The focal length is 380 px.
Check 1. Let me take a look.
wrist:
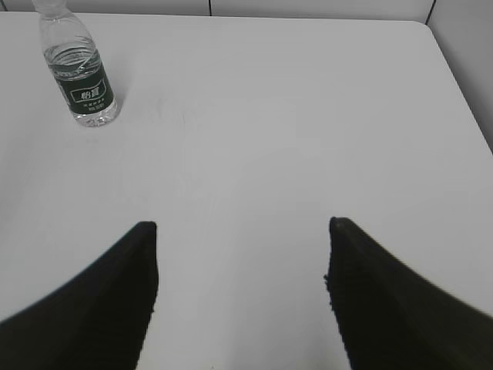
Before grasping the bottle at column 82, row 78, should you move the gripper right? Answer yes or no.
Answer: no
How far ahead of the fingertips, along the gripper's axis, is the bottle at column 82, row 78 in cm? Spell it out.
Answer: thirty-four centimetres
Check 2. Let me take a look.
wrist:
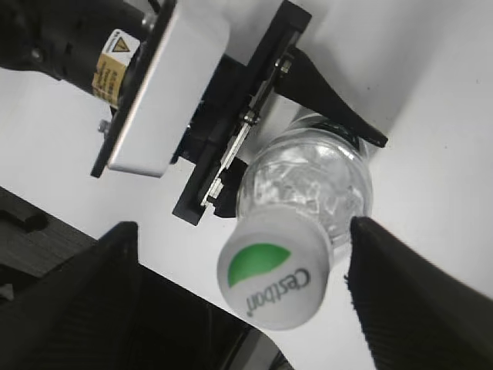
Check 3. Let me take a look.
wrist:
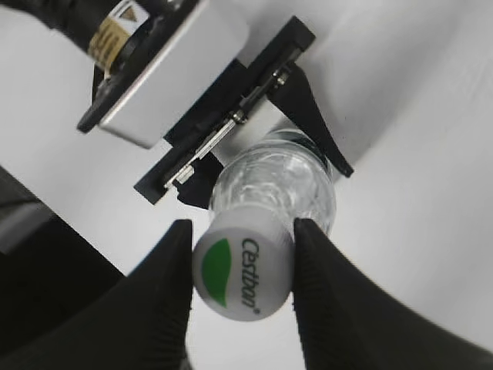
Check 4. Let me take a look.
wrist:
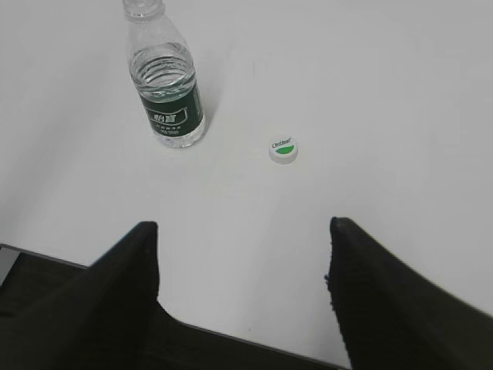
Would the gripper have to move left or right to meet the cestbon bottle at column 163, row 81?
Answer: left
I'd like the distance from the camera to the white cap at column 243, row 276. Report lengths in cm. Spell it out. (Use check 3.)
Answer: ten centimetres
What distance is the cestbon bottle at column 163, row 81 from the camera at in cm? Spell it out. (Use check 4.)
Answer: thirty-four centimetres
